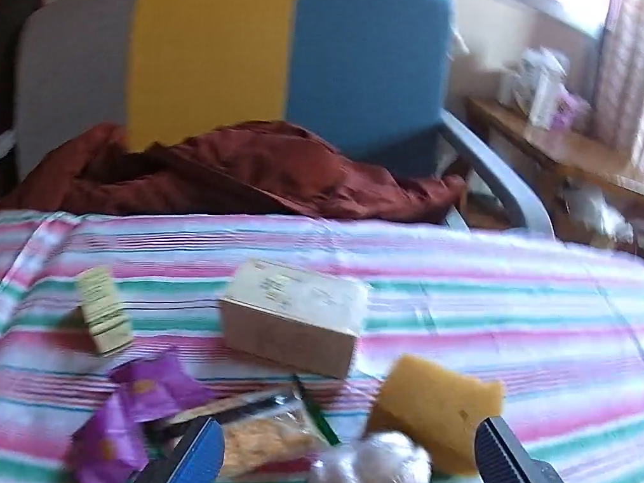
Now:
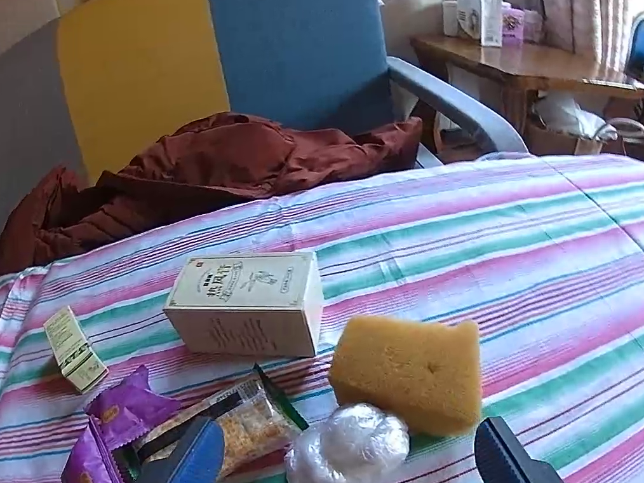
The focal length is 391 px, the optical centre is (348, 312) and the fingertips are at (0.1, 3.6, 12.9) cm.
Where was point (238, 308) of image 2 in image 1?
[294, 319]
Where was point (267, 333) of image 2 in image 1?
[310, 348]
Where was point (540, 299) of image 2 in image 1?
[547, 374]
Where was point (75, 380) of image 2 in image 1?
[101, 341]
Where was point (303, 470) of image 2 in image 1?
[333, 482]
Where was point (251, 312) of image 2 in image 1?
[305, 325]
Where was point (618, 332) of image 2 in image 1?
[607, 418]
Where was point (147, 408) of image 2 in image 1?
[182, 390]
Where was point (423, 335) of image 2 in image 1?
[460, 384]
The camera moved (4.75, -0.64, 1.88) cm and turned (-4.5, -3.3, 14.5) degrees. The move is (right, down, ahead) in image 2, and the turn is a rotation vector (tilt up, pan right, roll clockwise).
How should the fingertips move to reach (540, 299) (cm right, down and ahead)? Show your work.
In image 1: (547, 374)
Lens distortion: too large to triangulate
Estimated depth ≈ 28.1 cm
Right of the camera ≈ 15.1 cm
Down from the camera ≈ -1.0 cm
Offset = (right, down, depth) - fingertips = (15.1, -1.0, 28.1) - (0.1, 3.6, 12.9) = (15.0, -4.6, 15.2) cm
Is that point where the fingertips would close? no
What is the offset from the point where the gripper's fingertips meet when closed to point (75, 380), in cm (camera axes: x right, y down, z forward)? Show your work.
In image 1: (101, 341)
Lens distortion: too large to triangulate
Estimated depth ≈ 24.0 cm
Right of the camera ≈ -20.6 cm
Down from the camera ≈ 5.1 cm
Offset = (right, down, depth) - fingertips = (-20.6, 5.1, 24.0) - (0.1, 3.6, 12.9) = (-20.7, 1.5, 11.1) cm
Is that point where the fingertips would close? no
